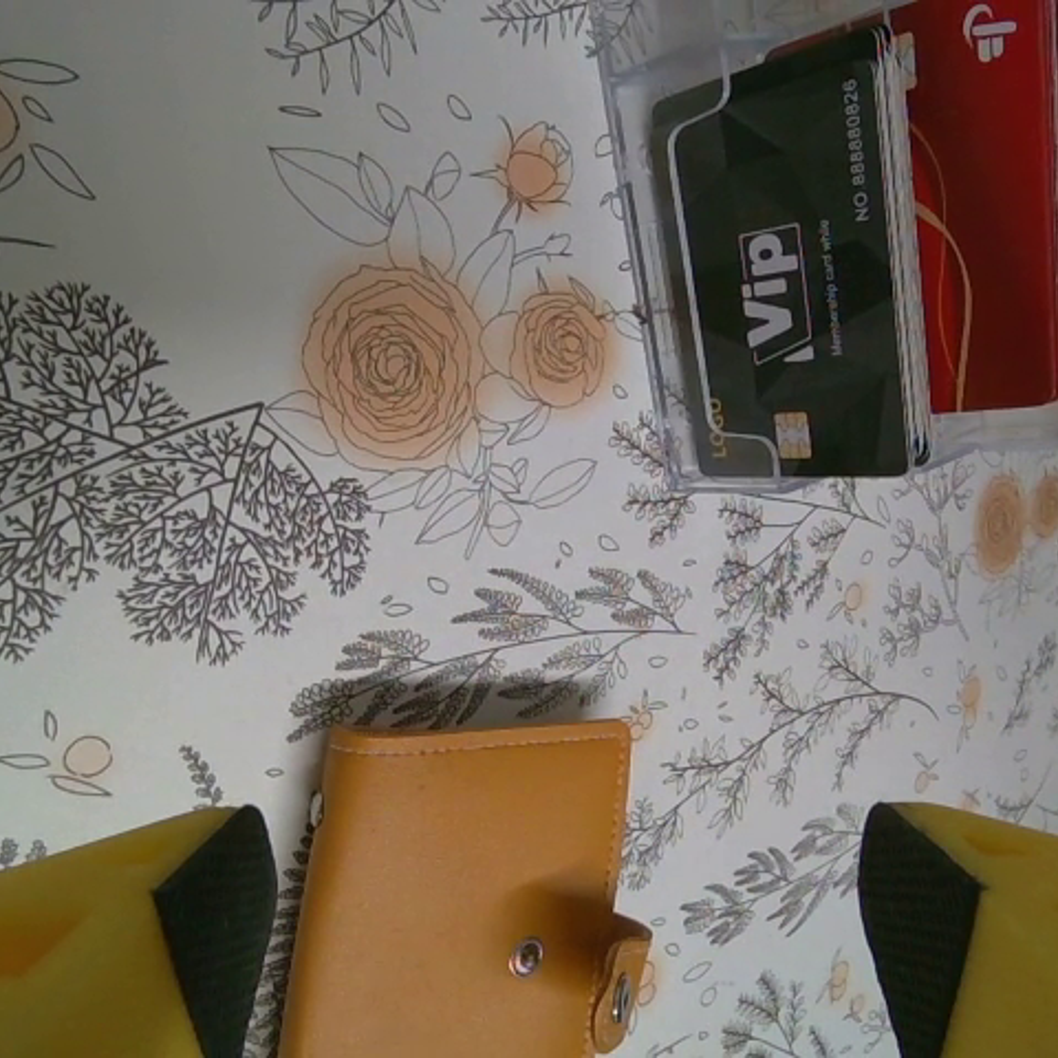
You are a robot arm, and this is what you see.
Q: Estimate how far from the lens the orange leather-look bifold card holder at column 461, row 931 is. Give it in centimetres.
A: 17.9cm
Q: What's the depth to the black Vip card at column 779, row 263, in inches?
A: 7.5in
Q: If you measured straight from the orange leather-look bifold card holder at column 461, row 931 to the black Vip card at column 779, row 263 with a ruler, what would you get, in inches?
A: 6.3in
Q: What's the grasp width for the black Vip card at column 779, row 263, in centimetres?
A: 5.3cm
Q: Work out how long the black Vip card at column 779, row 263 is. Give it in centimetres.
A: 9.0cm
